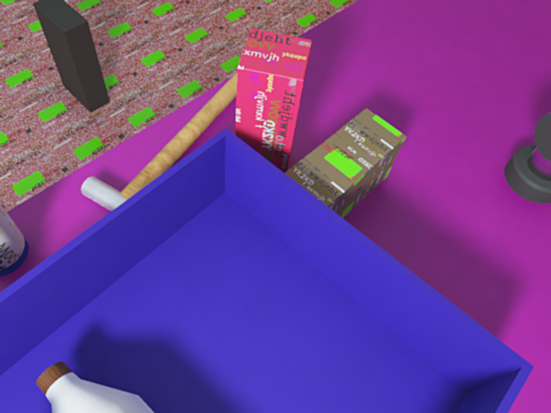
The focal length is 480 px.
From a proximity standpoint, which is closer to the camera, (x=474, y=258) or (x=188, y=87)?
(x=474, y=258)

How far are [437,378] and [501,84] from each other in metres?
0.535

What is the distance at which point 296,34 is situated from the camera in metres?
2.276

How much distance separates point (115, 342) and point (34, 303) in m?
0.104

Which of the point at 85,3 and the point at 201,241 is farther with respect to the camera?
the point at 85,3

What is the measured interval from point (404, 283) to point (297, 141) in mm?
305

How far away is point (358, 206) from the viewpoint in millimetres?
666

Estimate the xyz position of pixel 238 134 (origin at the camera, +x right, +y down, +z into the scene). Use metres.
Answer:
(-0.045, -0.088, 0.591)

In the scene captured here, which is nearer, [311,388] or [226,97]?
[311,388]

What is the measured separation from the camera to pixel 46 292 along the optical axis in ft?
1.561

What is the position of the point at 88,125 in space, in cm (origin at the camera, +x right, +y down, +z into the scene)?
(-72.8, -31.6, 187.1)

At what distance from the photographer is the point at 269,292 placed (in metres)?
0.583

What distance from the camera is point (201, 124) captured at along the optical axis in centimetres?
69.2

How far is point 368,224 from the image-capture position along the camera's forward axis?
65.2 centimetres

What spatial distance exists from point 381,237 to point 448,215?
0.350 feet

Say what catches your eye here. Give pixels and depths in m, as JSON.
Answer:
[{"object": "hammer", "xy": [167, 155], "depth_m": 0.653}, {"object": "box", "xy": [270, 93], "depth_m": 0.525}]

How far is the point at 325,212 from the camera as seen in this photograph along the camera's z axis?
1.681ft

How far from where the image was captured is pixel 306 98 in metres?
0.770
